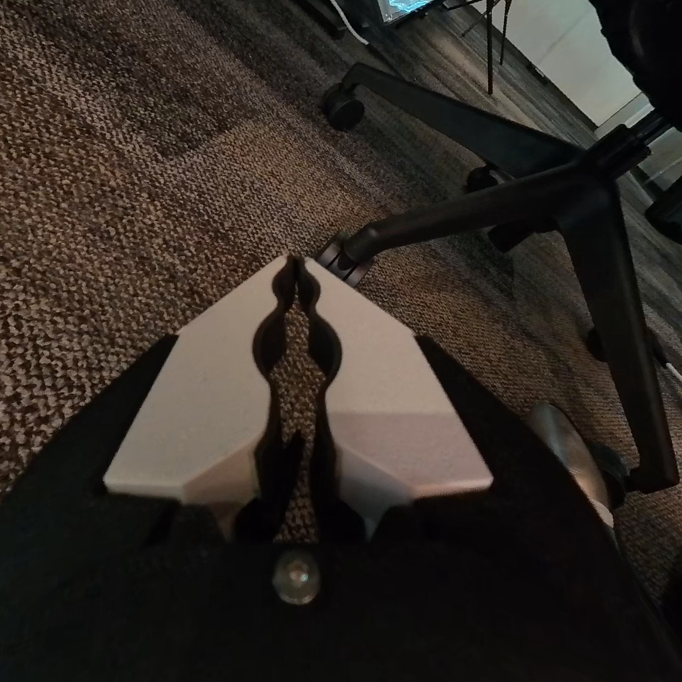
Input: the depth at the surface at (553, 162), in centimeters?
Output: It's roughly 51.7 centimeters from the lens.
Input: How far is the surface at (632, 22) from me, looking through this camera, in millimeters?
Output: About 396 millimeters from the camera.
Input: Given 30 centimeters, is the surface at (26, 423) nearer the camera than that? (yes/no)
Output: Yes
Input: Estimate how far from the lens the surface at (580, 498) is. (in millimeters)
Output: Maybe 70 millimeters.
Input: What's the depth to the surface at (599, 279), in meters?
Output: Its depth is about 0.496 meters.
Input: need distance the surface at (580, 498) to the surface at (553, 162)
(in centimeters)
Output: roughly 56.3 centimeters
